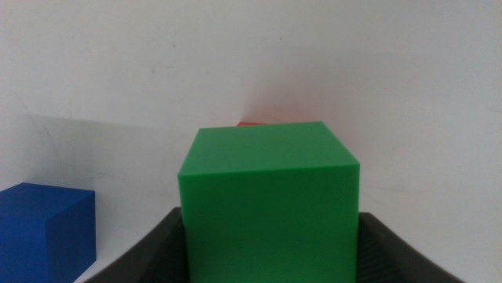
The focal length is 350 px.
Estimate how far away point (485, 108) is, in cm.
19.9
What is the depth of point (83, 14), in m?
0.213
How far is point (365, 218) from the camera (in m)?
0.110
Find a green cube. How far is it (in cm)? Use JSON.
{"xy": [270, 196], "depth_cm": 10.0}
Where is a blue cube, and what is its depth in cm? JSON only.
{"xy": [47, 228], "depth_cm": 18.3}
